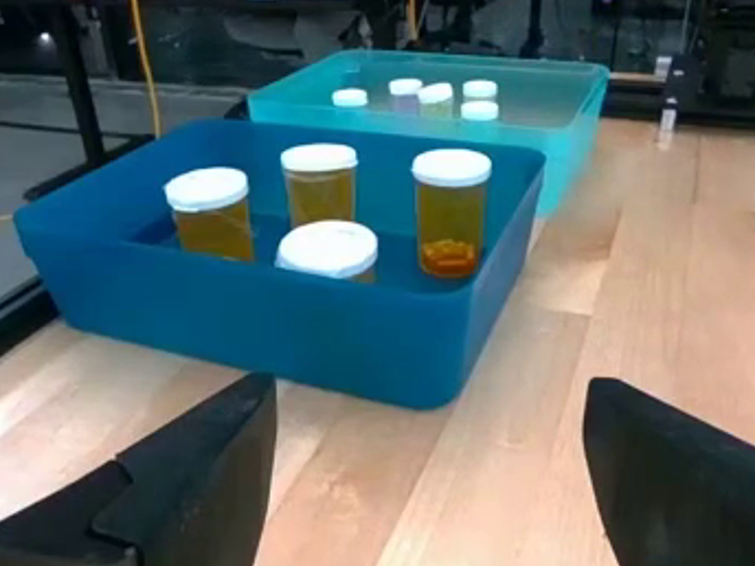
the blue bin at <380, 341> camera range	30.9 centimetres
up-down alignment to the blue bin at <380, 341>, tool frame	Down 7.1 centimetres
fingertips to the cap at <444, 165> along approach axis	32.0 centimetres
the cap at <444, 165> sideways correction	Right 3.2 centimetres
